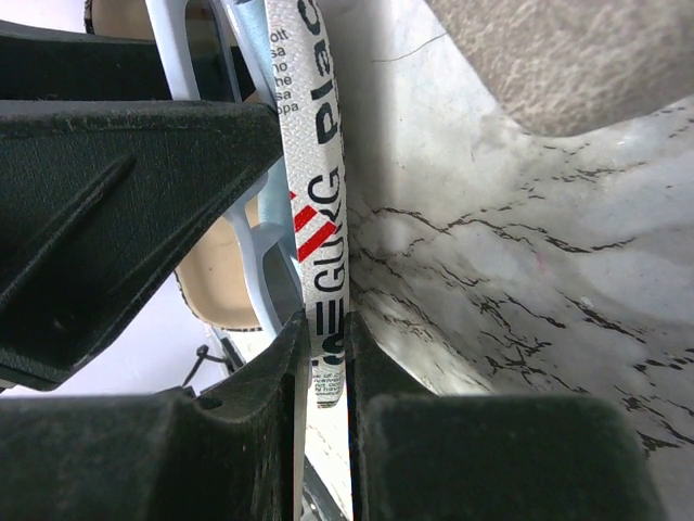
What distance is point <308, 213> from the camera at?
11.7 cm

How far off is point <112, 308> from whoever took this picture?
10.6 cm

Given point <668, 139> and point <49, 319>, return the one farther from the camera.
point <49, 319>

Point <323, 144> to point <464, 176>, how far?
3.6 cm

